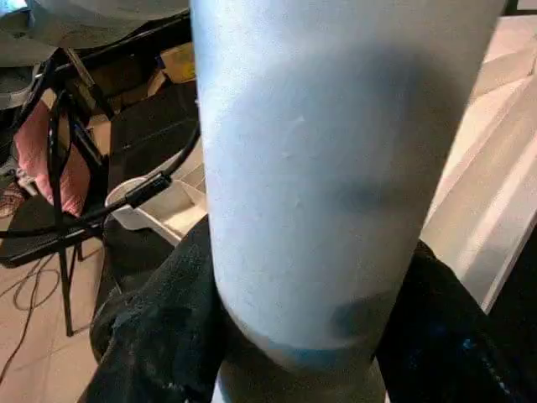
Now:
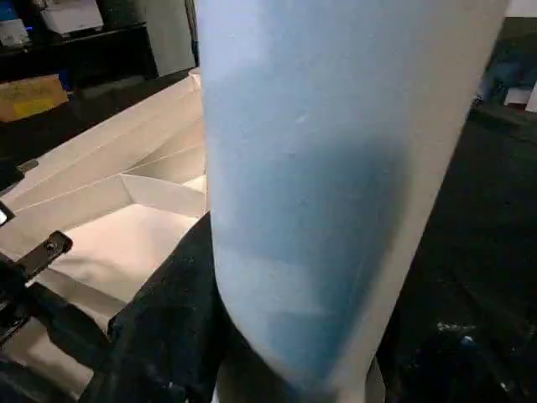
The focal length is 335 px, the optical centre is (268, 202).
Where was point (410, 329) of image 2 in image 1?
on the gripper
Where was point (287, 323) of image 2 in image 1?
moved
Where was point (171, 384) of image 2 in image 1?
on the gripper
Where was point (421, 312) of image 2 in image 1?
on the gripper
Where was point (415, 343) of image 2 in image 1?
on the gripper
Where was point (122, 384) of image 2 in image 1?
on the gripper
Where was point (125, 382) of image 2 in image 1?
on the gripper
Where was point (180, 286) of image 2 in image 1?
on the gripper
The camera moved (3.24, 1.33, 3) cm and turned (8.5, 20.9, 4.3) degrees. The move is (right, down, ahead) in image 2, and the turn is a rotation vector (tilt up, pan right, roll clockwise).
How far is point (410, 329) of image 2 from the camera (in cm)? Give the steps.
Same point in image 1: it moves with the camera, so can't triangulate
Depth ≈ 6.7 cm
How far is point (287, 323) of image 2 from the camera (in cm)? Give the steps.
Same point in image 1: it moved, so can't triangulate
Depth ≈ 6.3 cm
